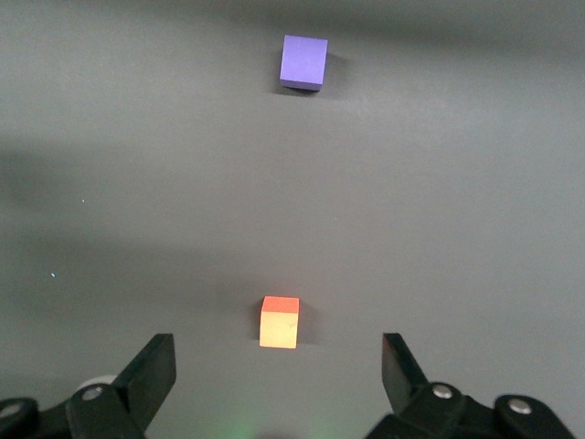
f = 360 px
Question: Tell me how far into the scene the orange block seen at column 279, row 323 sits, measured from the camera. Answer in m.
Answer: Its depth is about 0.573 metres.

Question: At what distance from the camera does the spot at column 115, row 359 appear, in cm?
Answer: It's about 65.9 centimetres away.

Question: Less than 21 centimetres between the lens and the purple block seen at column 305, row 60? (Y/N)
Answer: N

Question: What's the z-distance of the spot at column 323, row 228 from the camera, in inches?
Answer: The spot at column 323, row 228 sits about 23.7 inches away.

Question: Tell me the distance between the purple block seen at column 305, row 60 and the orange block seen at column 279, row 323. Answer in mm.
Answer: I'd say 402 millimetres.

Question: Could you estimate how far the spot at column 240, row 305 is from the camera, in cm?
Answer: The spot at column 240, row 305 sits about 63.2 centimetres away.

